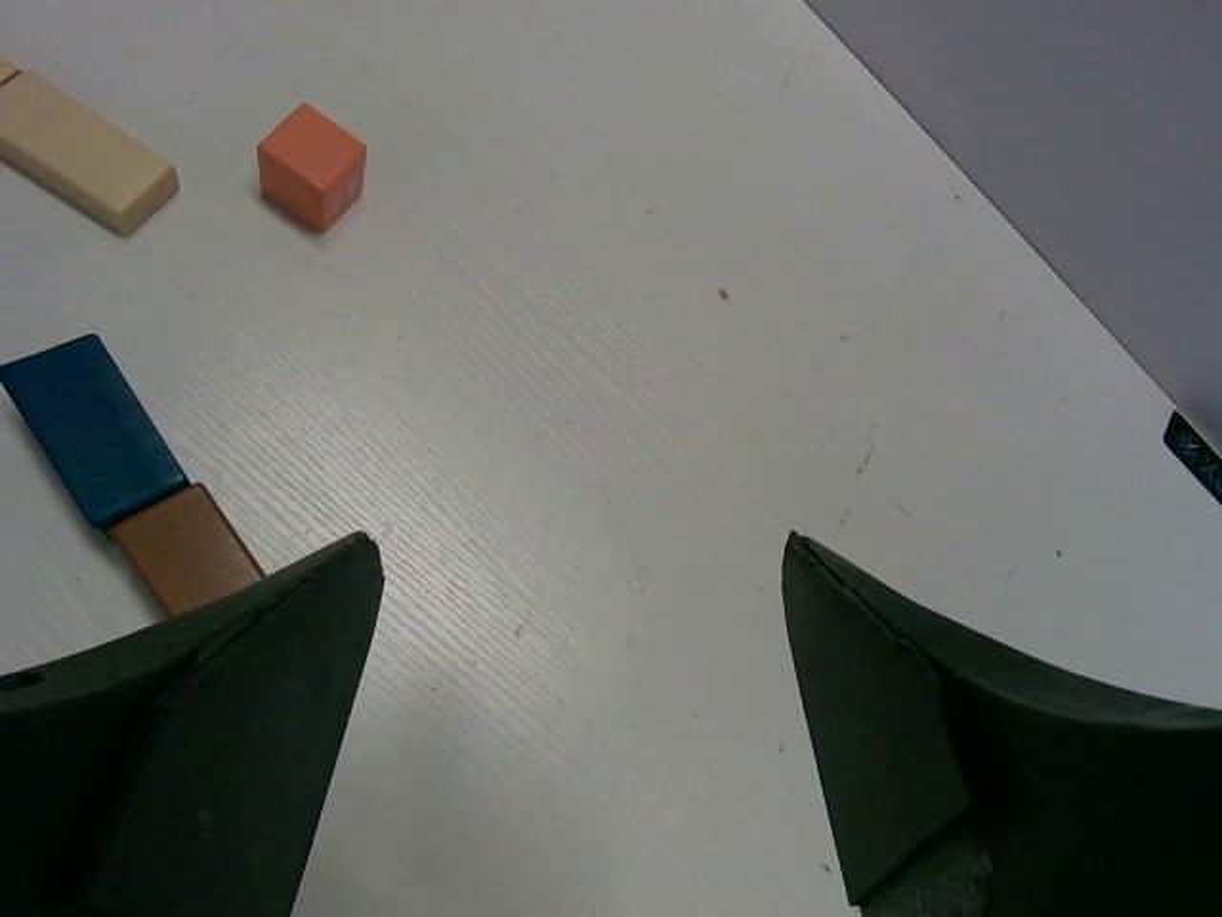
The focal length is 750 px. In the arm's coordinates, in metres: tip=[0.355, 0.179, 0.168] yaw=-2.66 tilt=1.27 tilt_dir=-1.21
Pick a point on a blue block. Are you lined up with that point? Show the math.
Blue block: at (117, 467)
Where the gripper would land if lowered vertically: (445, 642)
Gap right in the picture ~ -0.112 m
Gap up in the picture ~ 0.045 m
Picture right, in the arm's axes = (cos(yaw), sin(yaw)) = (cos(-2.66), sin(-2.66)) = (-0.886, -0.463)
Picture up, in the arm's axes = (-sin(yaw), cos(yaw)) = (0.463, -0.886)
Move = gap right * picture right + gap up * picture up = -0.112 * (-0.886, -0.463) + 0.045 * (0.463, -0.886) = (0.120, 0.012) m
Goal = tip + move = (0.355, 0.179) + (0.120, 0.012) = (0.475, 0.191) m
Length of the move = sqrt(0.120**2 + 0.012**2) = 0.121 m
Lined up (within 0.02 m)? 0.121 >= 0.02, so no
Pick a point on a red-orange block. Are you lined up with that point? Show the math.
Red-orange block: at (312, 163)
Where the gripper would land if lowered vertically: (445, 642)
Gap right in the picture ~ -0.072 m
Gap up in the picture ~ 0.172 m
Picture right, in the arm's axes = (cos(yaw), sin(yaw)) = (cos(-2.66), sin(-2.66)) = (-0.886, -0.463)
Picture up, in the arm's axes = (-sin(yaw), cos(yaw)) = (0.463, -0.886)
Move = gap right * picture right + gap up * picture up = -0.072 * (-0.886, -0.463) + 0.172 * (0.463, -0.886) = (0.143, -0.119) m
Goal = tip + move = (0.355, 0.179) + (0.143, -0.119) = (0.498, 0.060) m
Length of the move = sqrt(0.143**2 + (-0.119)**2) = 0.186 m
Lined up (within 0.02 m)? 0.186 >= 0.02, so no
